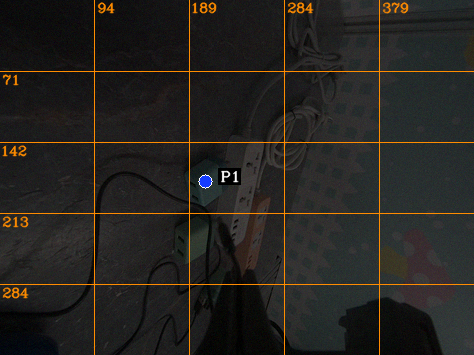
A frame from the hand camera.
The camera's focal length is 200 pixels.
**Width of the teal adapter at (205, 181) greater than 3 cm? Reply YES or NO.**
YES.

